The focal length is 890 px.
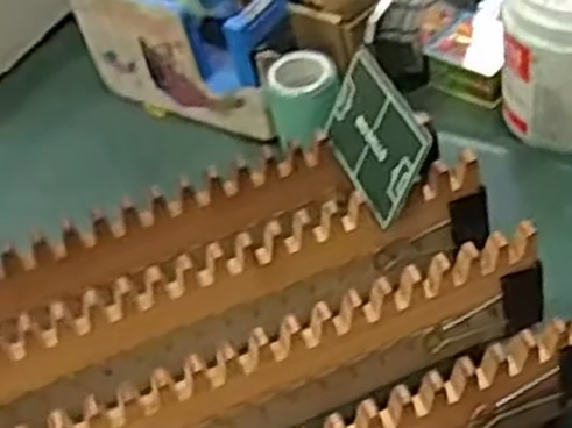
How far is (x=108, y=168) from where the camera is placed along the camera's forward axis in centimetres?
60.7

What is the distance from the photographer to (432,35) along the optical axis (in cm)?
63.7

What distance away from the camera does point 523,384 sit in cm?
35.4

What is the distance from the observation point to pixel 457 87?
0.625 metres

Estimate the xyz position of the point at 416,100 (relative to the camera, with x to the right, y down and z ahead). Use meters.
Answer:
(0.097, -0.081, 0.656)

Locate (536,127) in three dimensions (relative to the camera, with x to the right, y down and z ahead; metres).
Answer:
(0.158, -0.055, 0.555)

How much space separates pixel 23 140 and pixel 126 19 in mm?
107

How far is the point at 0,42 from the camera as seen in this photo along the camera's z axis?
0.677 m

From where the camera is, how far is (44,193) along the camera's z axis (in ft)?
1.969

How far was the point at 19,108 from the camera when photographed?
64.9cm

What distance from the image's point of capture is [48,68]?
0.680 m

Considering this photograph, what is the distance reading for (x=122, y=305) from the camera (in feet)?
1.373

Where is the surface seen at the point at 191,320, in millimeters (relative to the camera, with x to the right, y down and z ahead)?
(-40, 50, 428)

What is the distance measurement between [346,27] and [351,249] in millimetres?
228
